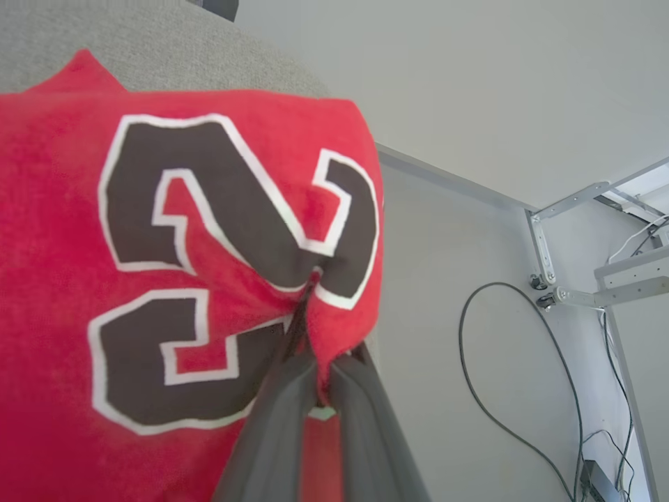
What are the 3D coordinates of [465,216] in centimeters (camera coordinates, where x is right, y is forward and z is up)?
(34.0, 91.2, 9.0)

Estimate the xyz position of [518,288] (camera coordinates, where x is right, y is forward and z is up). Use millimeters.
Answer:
(471, 903, -98)

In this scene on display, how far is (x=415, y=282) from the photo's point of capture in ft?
2.437

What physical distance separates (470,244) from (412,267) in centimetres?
21.5

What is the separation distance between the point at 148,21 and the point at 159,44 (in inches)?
0.93

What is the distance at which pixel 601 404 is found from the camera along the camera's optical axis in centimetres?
92.5

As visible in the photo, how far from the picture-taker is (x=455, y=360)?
2.331 feet

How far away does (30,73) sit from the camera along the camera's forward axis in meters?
0.173

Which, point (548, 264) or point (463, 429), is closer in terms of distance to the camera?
point (463, 429)

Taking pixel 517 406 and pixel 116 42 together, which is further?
pixel 517 406

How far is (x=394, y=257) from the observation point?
2.422 ft

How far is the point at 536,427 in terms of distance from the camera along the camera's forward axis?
74.9 centimetres

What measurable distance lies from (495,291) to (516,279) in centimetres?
9.4

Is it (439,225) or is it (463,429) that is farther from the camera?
(439,225)

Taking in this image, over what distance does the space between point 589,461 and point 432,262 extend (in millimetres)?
618

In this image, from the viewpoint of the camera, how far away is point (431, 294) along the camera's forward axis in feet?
2.464

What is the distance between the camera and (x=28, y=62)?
0.574 feet
